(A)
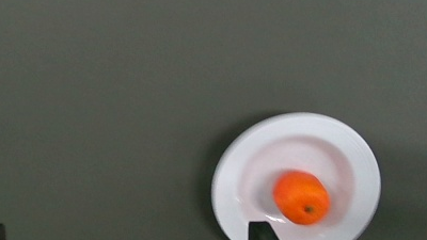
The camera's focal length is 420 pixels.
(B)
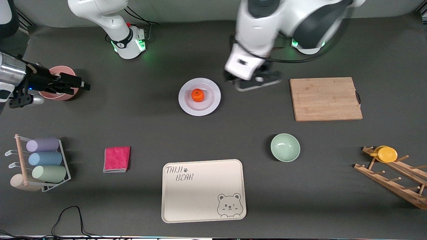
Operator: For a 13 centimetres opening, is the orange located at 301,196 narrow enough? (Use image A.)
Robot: Yes
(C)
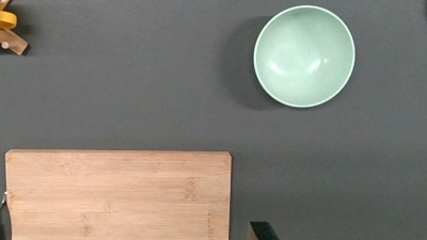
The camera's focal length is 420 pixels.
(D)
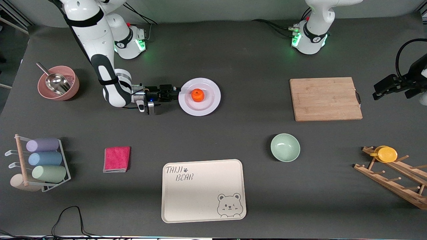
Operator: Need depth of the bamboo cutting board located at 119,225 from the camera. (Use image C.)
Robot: It's roughly 61.7 centimetres from the lens.
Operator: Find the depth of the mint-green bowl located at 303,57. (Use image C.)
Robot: 58.8 centimetres.
